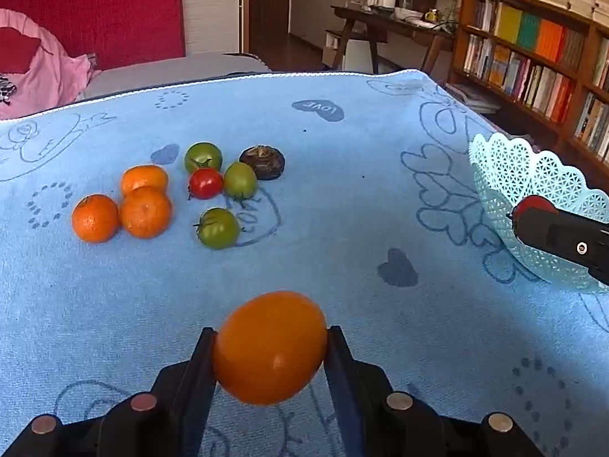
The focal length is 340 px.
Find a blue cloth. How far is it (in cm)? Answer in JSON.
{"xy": [6, 322], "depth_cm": 18.6}
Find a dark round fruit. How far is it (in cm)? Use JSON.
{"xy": [267, 160], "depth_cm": 30.3}
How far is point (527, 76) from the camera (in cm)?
112.5
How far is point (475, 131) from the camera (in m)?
0.419
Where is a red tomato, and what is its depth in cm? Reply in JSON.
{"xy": [205, 183], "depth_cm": 27.8}
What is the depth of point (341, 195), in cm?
30.2
